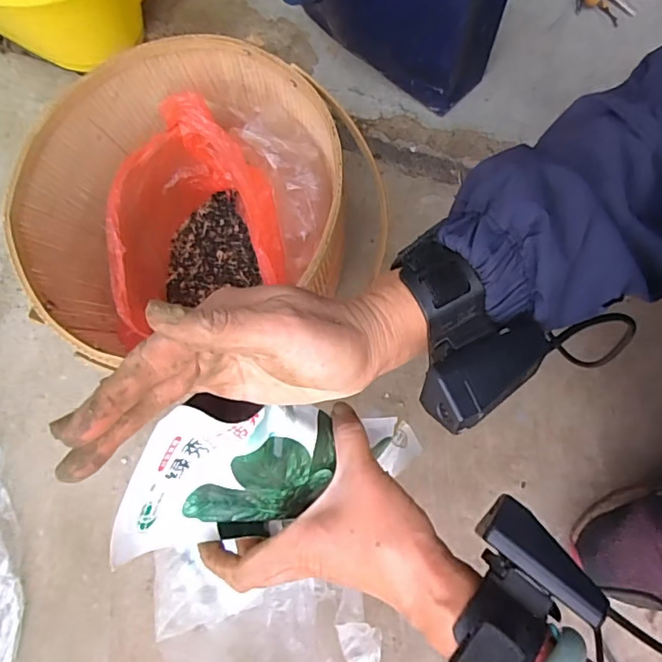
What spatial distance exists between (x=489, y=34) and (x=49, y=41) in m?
0.502

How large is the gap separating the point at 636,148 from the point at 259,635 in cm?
49.0

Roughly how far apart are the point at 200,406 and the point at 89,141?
0.316 m

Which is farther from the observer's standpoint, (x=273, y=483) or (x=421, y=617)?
(x=273, y=483)

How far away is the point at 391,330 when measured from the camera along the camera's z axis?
0.862 ft

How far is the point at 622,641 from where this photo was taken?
1.642 feet

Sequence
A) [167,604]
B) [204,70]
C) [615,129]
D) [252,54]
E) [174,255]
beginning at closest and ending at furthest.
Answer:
[615,129] < [252,54] < [204,70] < [167,604] < [174,255]

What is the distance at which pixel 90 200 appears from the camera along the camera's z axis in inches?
19.64

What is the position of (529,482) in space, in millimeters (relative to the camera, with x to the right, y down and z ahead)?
(191, 140, 524)

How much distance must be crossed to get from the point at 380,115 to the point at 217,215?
220 millimetres

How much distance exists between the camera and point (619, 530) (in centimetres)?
47.6

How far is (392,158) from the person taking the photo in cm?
58.0

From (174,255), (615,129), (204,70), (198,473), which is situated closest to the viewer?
(615,129)

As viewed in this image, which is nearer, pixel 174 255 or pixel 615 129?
pixel 615 129

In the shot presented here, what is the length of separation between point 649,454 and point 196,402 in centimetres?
45.8

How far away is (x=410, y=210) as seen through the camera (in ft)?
1.912

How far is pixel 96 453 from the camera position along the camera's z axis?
0.769 ft

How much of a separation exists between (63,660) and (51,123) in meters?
0.487

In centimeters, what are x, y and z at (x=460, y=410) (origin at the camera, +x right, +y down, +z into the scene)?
(6.2, 3.5, 25.8)

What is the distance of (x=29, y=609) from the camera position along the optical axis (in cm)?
54.4

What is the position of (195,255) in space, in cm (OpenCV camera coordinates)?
(-14.3, -8.5, 55.6)

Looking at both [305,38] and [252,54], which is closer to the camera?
[252,54]

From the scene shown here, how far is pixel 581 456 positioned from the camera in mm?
521
